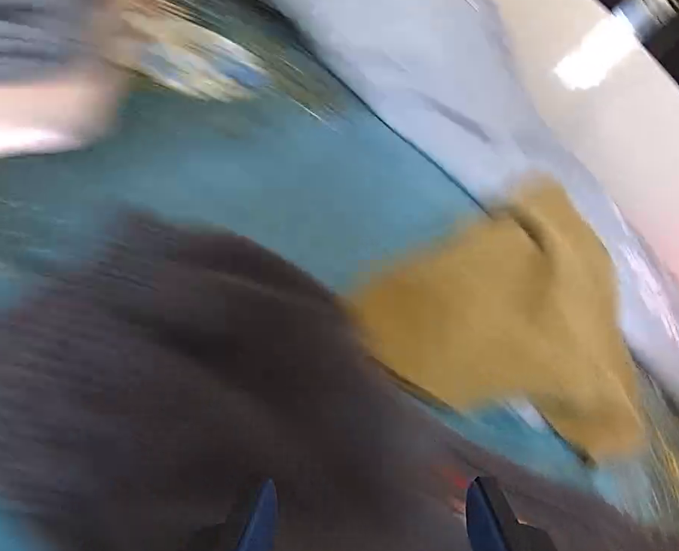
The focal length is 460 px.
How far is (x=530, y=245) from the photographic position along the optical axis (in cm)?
40.4

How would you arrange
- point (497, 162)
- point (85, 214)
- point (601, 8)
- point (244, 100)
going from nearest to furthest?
point (85, 214) → point (244, 100) → point (497, 162) → point (601, 8)

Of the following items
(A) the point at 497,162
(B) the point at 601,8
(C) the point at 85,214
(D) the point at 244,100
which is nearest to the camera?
(C) the point at 85,214

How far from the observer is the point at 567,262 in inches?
16.43

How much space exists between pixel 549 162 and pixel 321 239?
616mm

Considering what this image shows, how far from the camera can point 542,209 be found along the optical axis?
53.6cm

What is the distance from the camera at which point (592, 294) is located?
0.537 m

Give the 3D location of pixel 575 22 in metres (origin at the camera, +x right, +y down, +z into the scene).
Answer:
(0.838, -1.002, 1.387)

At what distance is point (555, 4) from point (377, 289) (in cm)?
166.2

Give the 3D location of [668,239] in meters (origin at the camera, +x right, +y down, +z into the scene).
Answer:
(1.401, -0.226, 1.634)

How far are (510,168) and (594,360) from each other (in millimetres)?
395

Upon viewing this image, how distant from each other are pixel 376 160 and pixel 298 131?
0.338ft

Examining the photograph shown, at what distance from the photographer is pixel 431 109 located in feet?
2.115

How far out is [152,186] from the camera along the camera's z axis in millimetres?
306

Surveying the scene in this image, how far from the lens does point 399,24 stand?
25.11 inches

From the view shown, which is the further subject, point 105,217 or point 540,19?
point 540,19

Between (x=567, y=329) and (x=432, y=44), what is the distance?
0.503 meters

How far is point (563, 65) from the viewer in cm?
149.6

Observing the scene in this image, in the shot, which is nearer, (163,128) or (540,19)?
(163,128)

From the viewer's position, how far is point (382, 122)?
2.078ft

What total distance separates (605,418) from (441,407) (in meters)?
0.217

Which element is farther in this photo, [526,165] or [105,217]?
[526,165]

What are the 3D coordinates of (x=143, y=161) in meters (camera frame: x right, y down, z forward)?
(-0.145, -0.090, 0.318)
